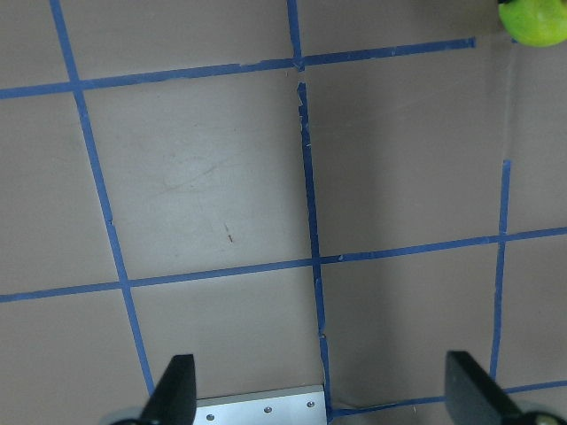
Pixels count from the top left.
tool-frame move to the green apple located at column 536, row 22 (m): 0.219 right; 0.210 up; 0.248 forward
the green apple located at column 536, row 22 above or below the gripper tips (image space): above
